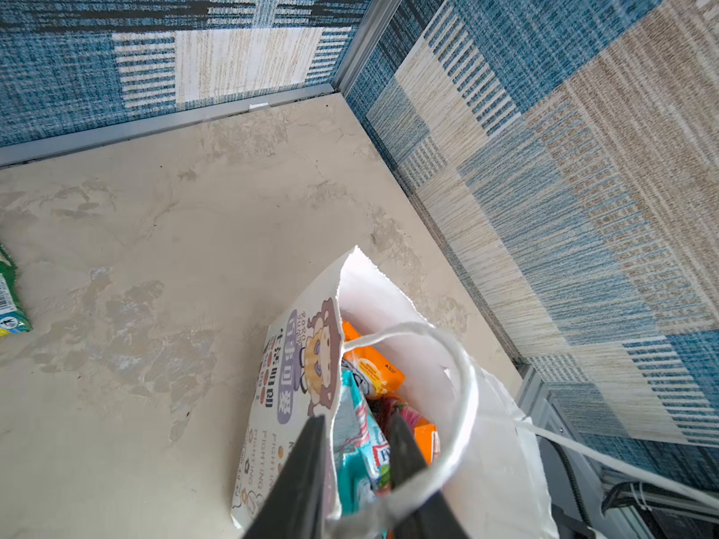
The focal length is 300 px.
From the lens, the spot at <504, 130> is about 507 mm away.
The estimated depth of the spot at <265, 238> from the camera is 457 mm.
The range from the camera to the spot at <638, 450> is 620 mm.
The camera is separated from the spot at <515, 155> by 515 mm.
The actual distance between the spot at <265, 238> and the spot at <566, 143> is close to 479 mm.
